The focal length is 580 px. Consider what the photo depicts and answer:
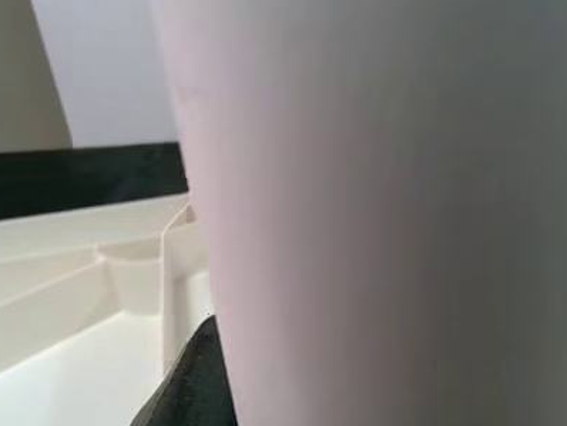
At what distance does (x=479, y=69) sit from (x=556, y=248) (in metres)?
0.02

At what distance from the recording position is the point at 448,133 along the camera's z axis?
0.05m

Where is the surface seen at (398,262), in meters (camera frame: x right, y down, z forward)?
(0.011, 0.005, 0.053)

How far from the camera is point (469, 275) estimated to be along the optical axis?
2.06 inches

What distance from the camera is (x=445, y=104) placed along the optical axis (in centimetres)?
4.7

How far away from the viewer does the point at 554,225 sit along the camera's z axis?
0.167 ft

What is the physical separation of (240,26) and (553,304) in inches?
1.54

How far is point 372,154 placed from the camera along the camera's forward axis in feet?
0.16

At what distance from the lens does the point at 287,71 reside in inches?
1.97

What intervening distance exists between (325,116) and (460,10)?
0.01m

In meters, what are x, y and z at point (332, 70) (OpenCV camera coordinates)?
(0.004, -0.012, 0.049)

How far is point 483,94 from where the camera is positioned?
4.7cm

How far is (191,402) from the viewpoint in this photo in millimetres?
63

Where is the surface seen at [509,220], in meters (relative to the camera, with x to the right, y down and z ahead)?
(0.020, 0.001, 0.050)

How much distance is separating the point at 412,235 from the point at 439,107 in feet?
0.04

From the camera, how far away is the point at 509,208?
5.0 centimetres

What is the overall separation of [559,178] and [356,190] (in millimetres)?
18
